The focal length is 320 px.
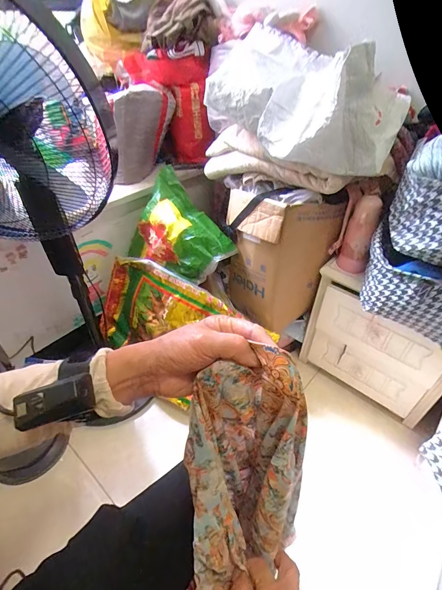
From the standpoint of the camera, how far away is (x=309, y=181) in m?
0.88

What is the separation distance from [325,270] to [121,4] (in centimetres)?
147.8

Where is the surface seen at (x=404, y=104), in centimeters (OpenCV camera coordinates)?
(47.0, -48.8, 83.0)

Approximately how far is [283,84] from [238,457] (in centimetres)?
86.1

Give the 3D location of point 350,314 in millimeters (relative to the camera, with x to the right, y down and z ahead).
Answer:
(400, 60, 995)

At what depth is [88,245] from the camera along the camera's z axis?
116.4cm

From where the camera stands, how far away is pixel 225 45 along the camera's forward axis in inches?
43.29

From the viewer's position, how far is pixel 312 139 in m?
0.75

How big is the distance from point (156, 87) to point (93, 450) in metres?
1.24

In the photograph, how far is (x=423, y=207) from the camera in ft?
2.11

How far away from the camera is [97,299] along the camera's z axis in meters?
1.35

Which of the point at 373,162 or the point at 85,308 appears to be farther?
the point at 85,308

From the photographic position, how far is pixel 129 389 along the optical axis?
0.32 metres

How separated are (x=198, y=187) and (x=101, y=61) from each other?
676 millimetres

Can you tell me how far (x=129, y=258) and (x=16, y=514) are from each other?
86.2 cm

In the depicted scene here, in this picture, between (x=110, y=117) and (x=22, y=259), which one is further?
(x=22, y=259)

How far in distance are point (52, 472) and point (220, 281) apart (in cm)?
88.1

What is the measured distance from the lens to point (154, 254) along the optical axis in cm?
112.9

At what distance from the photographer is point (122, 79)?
1.41 metres

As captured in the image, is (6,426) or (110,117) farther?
(110,117)

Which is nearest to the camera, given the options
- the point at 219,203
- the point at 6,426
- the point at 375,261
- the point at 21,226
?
the point at 6,426

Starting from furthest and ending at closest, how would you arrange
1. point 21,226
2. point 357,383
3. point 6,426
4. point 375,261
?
point 357,383 → point 375,261 → point 21,226 → point 6,426

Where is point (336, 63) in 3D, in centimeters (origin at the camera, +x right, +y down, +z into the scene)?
(23.9, -47.9, 66.9)
